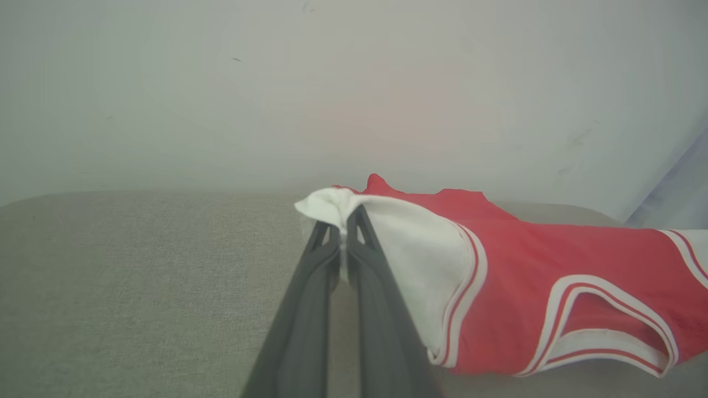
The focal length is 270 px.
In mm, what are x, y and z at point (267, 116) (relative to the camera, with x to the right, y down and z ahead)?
(-156, -139, 502)

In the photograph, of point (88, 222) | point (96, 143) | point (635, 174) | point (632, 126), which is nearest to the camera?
point (88, 222)

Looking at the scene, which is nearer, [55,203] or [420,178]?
[55,203]

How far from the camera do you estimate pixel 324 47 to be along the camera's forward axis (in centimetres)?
45.6

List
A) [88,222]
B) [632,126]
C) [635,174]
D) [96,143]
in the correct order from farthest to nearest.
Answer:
[635,174] → [632,126] → [96,143] → [88,222]

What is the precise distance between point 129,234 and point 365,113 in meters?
0.41

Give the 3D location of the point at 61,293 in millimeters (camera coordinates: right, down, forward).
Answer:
(-245, 87, 215)

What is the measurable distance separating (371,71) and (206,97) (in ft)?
0.97

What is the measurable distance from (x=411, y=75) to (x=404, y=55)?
0.130 feet

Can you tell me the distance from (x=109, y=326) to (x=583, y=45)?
844 millimetres

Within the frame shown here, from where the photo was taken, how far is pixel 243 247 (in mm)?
293

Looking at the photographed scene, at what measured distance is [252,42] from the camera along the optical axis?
435mm

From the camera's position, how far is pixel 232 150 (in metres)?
0.53

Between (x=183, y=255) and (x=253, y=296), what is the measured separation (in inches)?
3.53

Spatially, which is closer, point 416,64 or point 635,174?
point 416,64

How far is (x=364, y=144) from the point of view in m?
0.57

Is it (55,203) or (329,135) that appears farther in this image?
(329,135)

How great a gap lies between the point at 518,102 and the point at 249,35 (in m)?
0.55

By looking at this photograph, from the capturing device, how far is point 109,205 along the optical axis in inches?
12.51

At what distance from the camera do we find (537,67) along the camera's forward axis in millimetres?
540

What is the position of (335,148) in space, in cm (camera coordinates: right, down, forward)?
(-3.3, -8.8, 56.1)

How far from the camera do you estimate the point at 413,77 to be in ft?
1.67

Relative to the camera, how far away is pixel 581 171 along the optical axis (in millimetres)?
721
